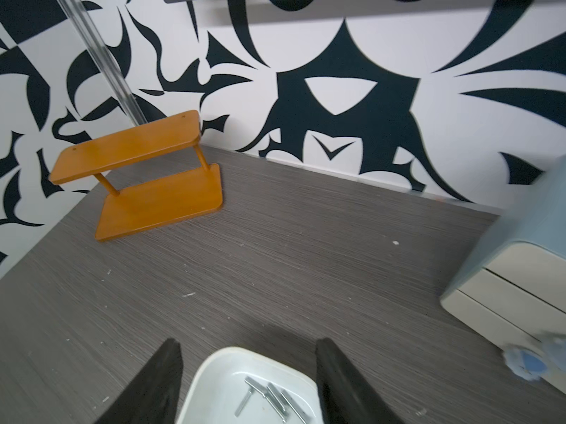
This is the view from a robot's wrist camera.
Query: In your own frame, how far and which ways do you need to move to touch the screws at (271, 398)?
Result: 2.1 cm right / 24.3 cm down / 11.1 cm forward
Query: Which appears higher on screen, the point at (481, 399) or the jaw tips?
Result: the jaw tips
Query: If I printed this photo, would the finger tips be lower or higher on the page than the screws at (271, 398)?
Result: higher
